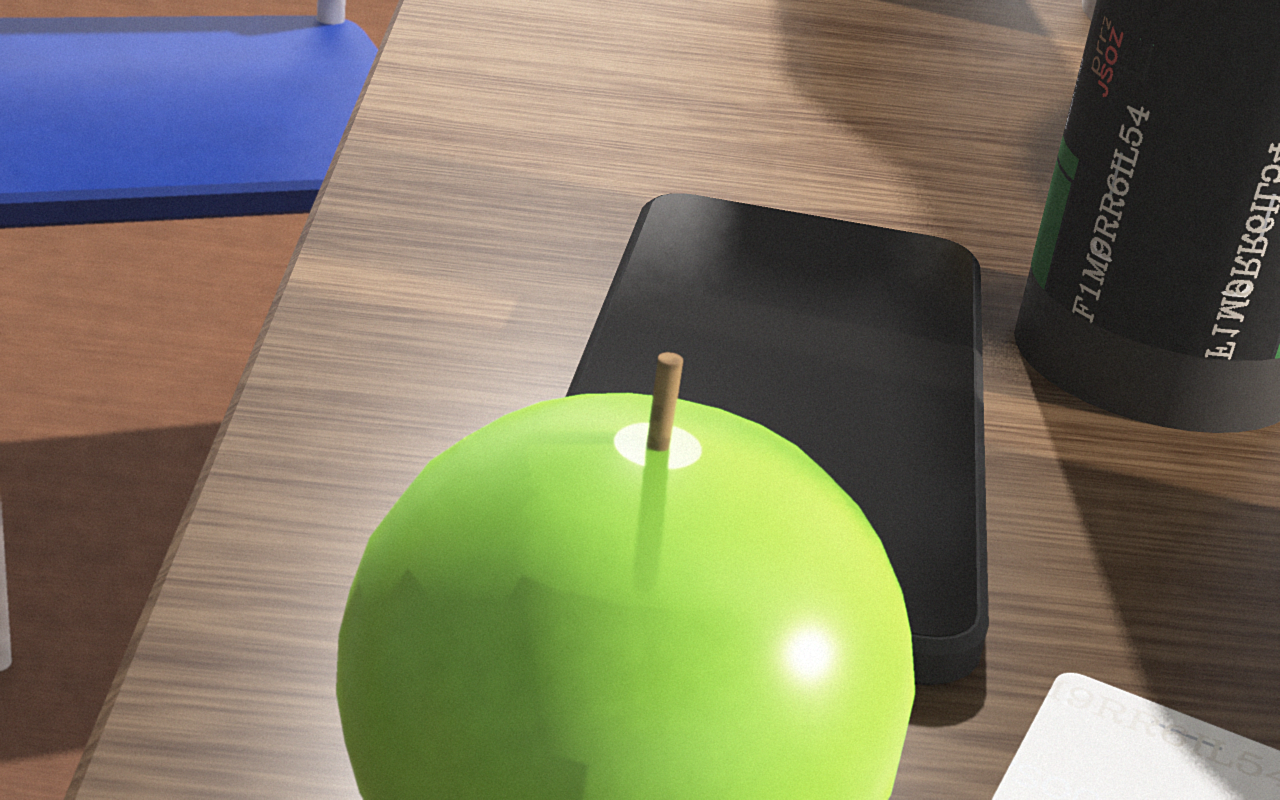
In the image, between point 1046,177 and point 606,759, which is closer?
point 606,759

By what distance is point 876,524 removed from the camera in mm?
270

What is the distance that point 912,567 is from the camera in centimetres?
26.1

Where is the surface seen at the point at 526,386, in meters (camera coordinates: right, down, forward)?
(-0.020, -0.002, 0.311)

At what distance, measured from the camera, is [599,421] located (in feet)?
0.620

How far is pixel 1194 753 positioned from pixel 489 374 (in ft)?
0.436

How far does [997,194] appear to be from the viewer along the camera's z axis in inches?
16.33

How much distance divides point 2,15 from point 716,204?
2.958 metres

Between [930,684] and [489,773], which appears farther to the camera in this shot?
[930,684]

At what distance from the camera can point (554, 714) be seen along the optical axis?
0.553 feet

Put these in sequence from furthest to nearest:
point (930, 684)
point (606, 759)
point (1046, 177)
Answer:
1. point (1046, 177)
2. point (930, 684)
3. point (606, 759)

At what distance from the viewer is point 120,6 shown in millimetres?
3159

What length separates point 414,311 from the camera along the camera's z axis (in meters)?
0.330

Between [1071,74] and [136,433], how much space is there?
63.63 inches

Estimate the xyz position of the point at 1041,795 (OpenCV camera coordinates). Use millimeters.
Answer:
(52, 51, 232)

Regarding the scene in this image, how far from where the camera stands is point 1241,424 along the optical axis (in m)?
0.327

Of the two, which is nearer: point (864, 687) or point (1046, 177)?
point (864, 687)

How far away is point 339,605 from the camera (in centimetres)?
25.1

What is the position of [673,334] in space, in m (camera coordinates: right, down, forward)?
(0.006, -0.011, 0.316)

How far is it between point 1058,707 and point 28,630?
5.068 ft

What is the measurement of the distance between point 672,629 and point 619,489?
1.6 cm

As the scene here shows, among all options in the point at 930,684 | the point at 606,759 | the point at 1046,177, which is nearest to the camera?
the point at 606,759
